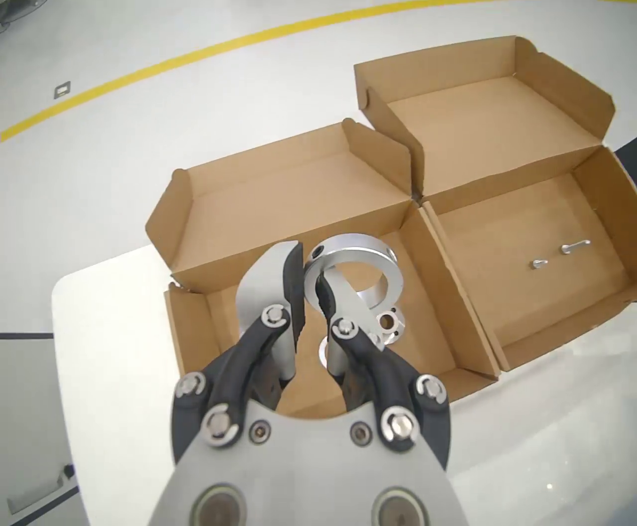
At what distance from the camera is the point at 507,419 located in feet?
0.94

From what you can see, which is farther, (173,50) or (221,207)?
(173,50)

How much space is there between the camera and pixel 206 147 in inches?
49.02

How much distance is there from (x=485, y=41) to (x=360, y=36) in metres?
1.50

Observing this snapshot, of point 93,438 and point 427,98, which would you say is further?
point 427,98

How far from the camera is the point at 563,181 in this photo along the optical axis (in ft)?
1.19

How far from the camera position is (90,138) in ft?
4.29

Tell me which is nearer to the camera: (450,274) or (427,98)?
(450,274)

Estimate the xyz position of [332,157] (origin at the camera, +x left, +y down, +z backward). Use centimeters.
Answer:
(-4.1, -20.3, -44.1)

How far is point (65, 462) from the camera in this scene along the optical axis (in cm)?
103.3

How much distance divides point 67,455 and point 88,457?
137.1 centimetres

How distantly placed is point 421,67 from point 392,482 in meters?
0.52

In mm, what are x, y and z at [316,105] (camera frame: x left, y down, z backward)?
(-33, -883, -1285)

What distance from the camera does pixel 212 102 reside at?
132.0 cm

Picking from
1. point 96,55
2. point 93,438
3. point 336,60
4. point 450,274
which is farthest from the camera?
point 96,55

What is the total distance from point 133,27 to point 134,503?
102.93 inches

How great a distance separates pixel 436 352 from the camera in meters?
0.31

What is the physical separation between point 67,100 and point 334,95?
1.73m

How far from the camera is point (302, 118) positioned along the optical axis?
126.6cm

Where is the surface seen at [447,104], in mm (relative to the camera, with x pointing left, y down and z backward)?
(-224, -265, -375)

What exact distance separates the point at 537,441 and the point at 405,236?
1.050 feet

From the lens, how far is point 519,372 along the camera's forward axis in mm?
300

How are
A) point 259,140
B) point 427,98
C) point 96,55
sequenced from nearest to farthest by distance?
point 427,98
point 259,140
point 96,55
